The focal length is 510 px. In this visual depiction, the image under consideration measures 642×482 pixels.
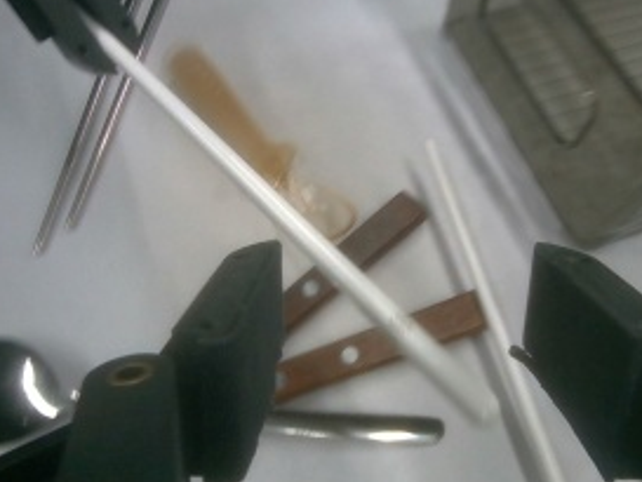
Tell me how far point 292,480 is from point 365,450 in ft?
0.09

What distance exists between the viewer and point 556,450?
18.4 cm

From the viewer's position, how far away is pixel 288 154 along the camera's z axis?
0.771ft

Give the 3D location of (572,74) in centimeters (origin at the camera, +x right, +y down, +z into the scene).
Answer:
(9.6, -6.4, 18.7)

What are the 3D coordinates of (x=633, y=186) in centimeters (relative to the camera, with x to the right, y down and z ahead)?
(11.4, -2.0, 17.8)

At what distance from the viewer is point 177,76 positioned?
25.1 cm

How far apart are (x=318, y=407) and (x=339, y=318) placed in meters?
0.04

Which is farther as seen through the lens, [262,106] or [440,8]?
[440,8]

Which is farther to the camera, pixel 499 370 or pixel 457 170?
pixel 457 170

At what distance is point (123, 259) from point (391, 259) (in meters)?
0.11

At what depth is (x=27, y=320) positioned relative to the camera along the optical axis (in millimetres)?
206

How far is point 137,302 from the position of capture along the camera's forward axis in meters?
0.21

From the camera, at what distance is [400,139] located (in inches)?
9.67

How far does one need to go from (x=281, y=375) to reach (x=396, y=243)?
0.237ft

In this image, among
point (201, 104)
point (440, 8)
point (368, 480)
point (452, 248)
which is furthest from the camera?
point (440, 8)

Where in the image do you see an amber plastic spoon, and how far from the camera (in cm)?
(250,139), 23.9 cm

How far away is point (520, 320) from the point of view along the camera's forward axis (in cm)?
20.7

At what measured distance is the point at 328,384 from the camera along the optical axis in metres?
0.19
